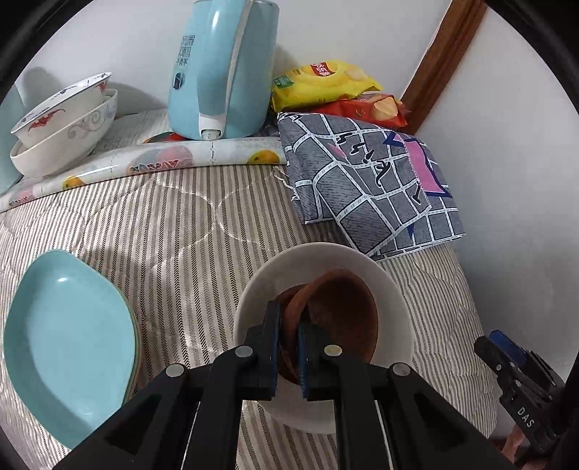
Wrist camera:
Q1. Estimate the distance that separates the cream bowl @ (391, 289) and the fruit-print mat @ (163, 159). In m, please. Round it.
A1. 0.25

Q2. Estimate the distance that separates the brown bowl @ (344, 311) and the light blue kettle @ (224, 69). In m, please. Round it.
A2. 0.21

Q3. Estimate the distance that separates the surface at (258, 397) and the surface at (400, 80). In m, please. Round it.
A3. 0.60

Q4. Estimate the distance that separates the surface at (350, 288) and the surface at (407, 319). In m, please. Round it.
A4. 0.06

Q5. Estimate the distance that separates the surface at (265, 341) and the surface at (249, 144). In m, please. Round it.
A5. 0.22

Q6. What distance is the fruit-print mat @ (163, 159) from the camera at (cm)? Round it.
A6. 20

